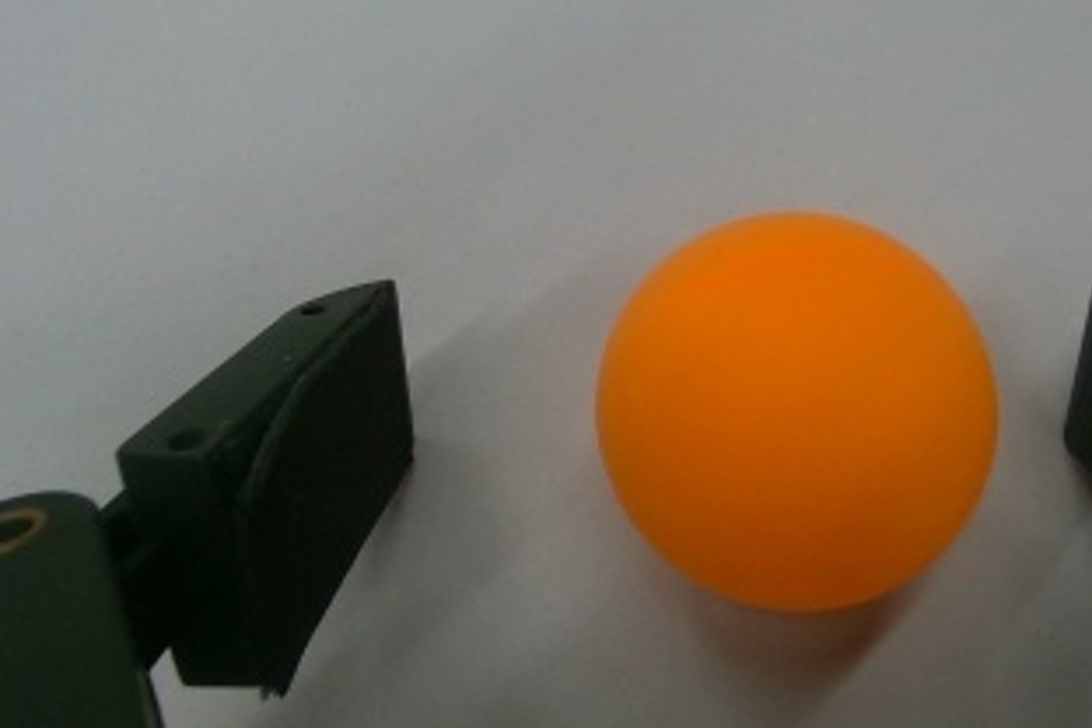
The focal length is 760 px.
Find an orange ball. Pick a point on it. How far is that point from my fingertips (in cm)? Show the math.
Where the fingertips would meet: at (727, 351), depth ≈ 11.2 cm
Orange ball: at (799, 411), depth ≈ 6.7 cm
Forward = object depth - fingertip depth = 6.7 - 11.2 = -4.5 cm
Right of the fingertips ≈ 0.2 cm
Down from the fingertips ≈ 0.3 cm
Distance = √(forward² + right² + down²) = √((-4.5)² + 0.2² + 0.3²) = 4.5 cm
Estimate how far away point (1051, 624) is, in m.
0.087
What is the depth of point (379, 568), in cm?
9.3
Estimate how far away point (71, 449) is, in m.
0.101
